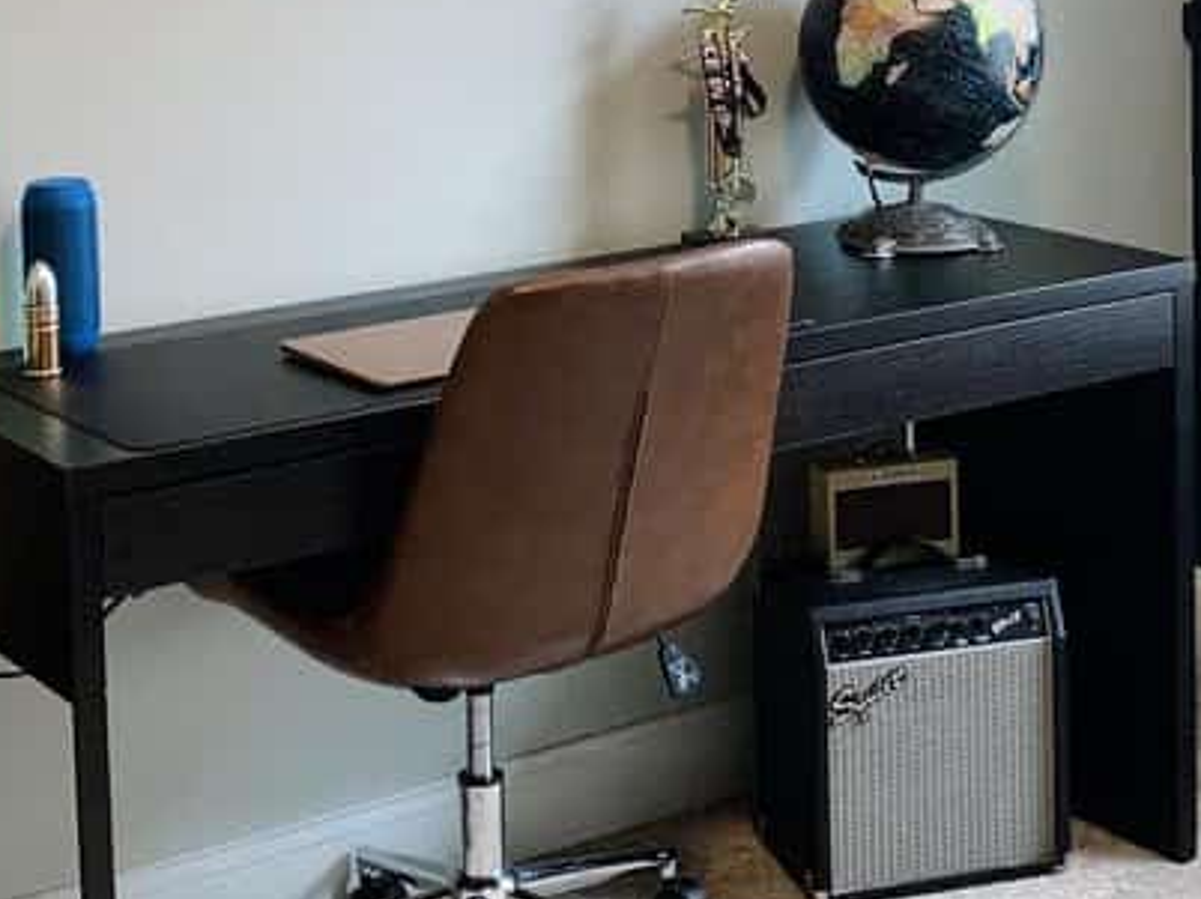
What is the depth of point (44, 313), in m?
2.73
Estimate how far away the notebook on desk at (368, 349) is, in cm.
276.4
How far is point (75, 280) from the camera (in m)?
2.79
